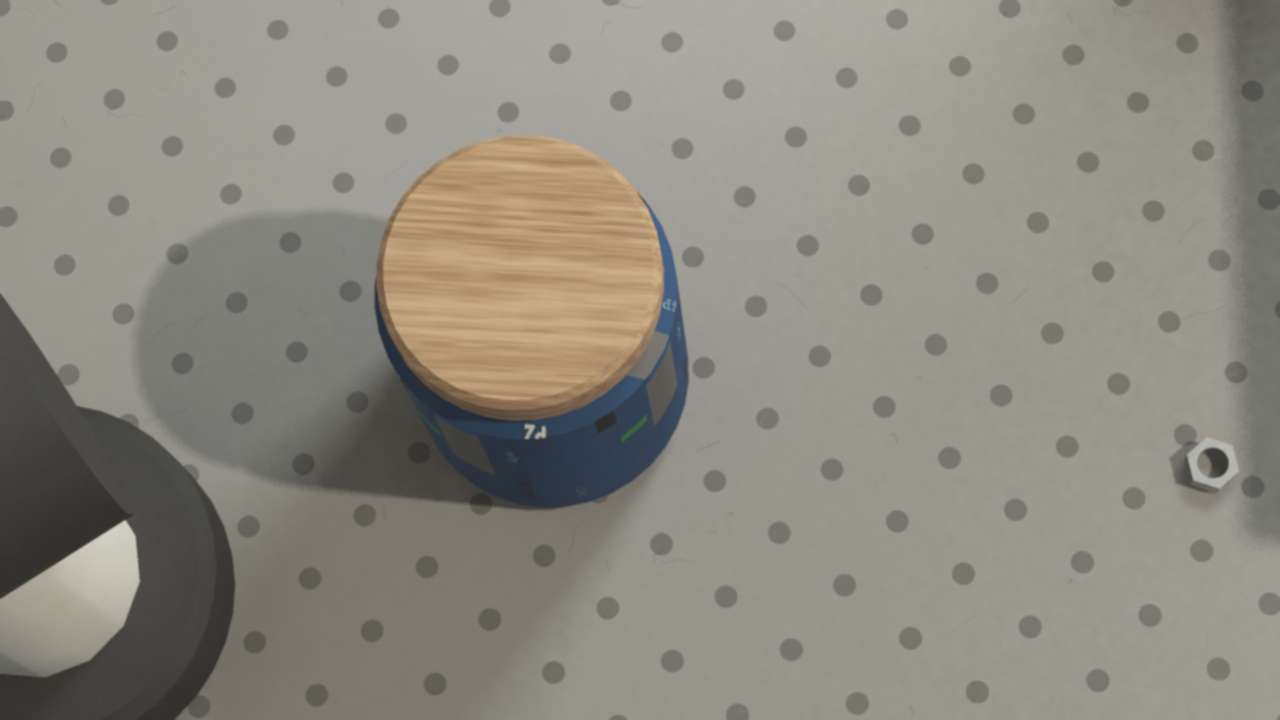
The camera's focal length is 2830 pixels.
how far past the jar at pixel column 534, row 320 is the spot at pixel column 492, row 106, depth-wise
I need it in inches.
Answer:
My estimate is 5.2 inches.
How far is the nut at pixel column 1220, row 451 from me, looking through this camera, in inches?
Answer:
Maybe 31.0 inches.
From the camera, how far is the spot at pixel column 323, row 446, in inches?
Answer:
I'd estimate 31.7 inches.
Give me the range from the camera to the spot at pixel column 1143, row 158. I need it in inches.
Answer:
The spot at pixel column 1143, row 158 sits about 32.1 inches away.
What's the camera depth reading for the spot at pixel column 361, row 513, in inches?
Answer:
31.5 inches or so.
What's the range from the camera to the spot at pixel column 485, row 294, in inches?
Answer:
27.6 inches, roughly.
